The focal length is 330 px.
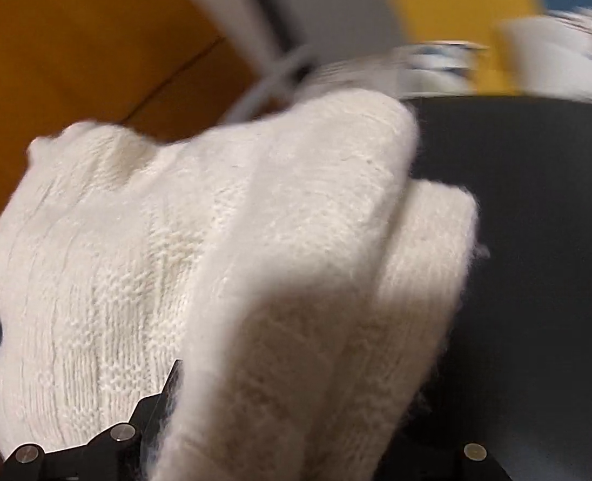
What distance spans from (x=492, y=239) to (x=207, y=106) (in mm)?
1394

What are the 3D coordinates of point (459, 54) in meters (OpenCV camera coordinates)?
(0.389, -0.433, 0.613)

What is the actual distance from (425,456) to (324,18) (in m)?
1.05

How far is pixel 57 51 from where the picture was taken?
2.779 ft

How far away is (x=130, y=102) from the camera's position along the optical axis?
1.10 metres

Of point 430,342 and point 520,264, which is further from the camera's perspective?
point 520,264

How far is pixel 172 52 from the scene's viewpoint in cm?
120.7

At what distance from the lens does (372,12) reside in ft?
2.39

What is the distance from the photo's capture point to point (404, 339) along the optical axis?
78 mm

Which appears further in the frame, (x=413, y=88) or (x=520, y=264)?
(x=413, y=88)

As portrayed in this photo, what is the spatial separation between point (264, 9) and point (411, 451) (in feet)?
4.11

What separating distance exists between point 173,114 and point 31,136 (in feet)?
1.92

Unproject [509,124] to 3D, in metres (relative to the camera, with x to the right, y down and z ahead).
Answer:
(0.220, -0.124, 0.273)

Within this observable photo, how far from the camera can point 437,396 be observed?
163 mm

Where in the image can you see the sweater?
(199, 258)

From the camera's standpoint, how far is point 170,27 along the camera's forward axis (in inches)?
46.52

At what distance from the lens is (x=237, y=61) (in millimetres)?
1458

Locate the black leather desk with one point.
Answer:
(577, 301)

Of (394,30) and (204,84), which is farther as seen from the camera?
(204,84)
